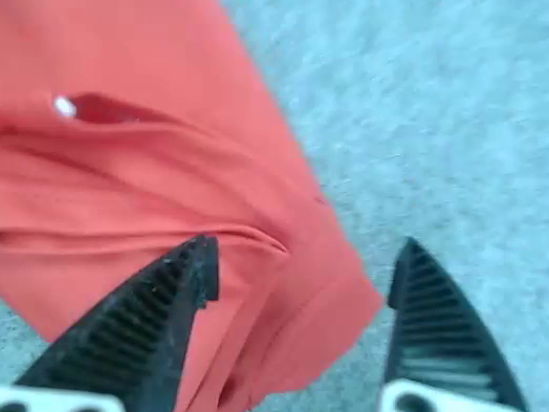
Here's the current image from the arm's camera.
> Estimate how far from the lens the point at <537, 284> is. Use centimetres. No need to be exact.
Estimated at 25 cm.
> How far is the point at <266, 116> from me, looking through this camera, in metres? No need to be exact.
Depth: 0.17 m.
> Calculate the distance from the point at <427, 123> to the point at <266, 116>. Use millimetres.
~71 mm
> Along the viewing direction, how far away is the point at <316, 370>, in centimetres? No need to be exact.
Roughly 21 cm from the viewpoint.
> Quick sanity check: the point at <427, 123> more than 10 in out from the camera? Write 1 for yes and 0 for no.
0
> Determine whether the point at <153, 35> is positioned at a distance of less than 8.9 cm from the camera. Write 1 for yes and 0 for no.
0
